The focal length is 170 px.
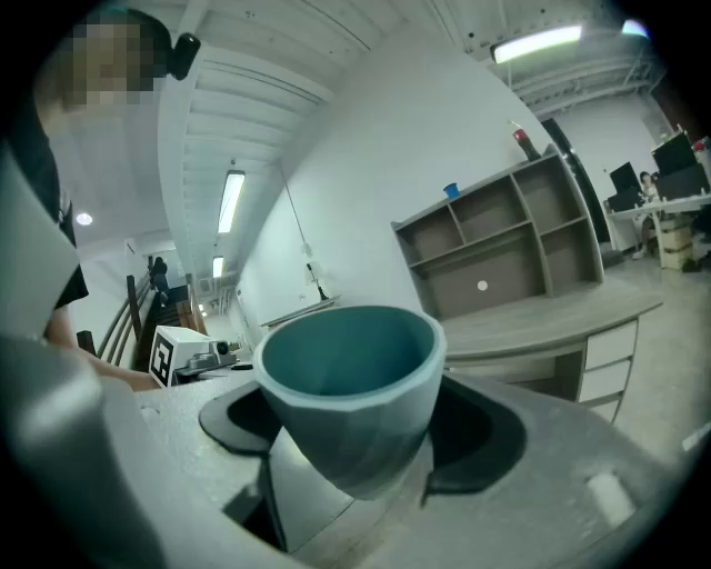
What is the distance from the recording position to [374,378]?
0.110 meters

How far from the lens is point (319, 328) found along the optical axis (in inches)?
4.02

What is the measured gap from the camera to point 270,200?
2034 millimetres

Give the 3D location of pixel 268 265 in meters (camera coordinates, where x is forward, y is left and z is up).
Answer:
(2.413, 1.365, 0.302)

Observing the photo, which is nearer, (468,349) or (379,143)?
(468,349)

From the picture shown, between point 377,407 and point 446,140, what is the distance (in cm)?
117.0

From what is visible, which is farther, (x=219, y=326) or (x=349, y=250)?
(x=219, y=326)

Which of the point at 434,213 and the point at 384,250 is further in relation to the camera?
the point at 384,250

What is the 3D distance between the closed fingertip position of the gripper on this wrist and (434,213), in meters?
0.895

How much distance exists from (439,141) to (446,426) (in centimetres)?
117.6

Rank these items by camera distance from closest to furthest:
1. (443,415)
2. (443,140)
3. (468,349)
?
(443,415)
(468,349)
(443,140)

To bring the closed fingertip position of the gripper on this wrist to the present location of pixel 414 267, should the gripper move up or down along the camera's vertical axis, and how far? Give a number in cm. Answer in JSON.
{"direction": "up", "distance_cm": 14.8}

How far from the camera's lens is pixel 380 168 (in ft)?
3.269

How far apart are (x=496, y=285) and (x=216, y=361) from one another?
1054 mm

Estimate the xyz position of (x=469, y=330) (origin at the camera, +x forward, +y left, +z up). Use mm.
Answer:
(619, -478, -195)

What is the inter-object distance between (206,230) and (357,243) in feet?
9.336

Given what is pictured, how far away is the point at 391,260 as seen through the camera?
110.7 cm

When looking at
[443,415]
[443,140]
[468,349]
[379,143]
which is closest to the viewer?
[443,415]

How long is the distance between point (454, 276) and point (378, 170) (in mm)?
848

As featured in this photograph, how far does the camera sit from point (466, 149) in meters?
0.646

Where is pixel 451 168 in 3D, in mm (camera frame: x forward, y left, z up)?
(727, -515, 629)

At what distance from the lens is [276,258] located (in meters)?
2.200

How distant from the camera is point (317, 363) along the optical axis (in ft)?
0.332

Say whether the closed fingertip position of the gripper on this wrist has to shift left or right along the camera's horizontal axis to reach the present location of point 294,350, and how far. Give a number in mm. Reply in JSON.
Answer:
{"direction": "left", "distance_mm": 30}

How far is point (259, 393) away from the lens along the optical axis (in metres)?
0.071

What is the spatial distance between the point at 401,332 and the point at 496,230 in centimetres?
91.8

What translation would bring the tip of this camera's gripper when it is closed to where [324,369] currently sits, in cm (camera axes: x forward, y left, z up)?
(-0.3, 1.4, -0.4)
